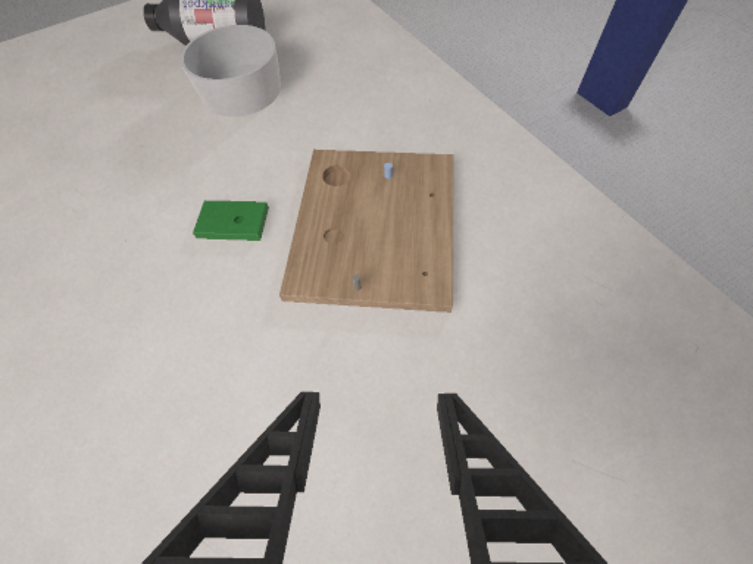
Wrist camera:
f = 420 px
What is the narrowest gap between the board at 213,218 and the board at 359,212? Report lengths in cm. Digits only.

3

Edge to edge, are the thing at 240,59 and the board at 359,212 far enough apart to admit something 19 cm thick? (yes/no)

no

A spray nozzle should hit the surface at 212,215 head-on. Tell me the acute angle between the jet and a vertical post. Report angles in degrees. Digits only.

0

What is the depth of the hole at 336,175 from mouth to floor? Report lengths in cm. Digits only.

1

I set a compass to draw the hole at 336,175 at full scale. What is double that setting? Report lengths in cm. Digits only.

3

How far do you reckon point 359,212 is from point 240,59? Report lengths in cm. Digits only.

28

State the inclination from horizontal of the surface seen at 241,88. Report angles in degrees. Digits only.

85

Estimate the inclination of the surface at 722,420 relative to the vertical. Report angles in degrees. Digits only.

90

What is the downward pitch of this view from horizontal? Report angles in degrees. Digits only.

60

